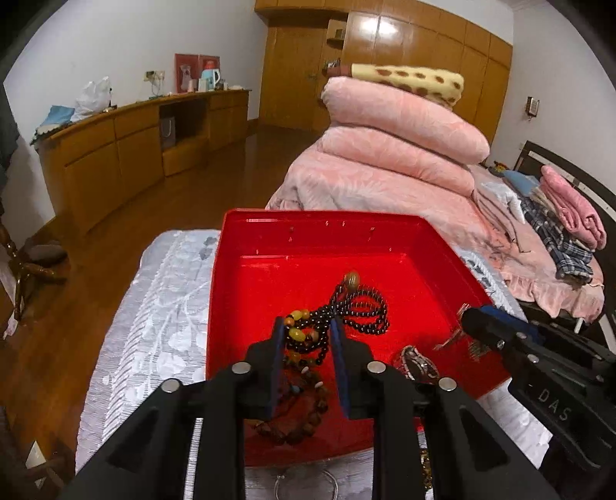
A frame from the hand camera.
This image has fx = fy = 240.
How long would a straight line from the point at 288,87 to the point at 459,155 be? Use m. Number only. 3.30
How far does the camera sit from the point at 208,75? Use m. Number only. 1.45
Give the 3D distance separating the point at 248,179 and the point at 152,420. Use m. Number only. 1.72
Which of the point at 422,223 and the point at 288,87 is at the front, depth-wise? point at 422,223
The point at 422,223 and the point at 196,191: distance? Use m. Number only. 1.47
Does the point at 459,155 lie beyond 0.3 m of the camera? Yes.
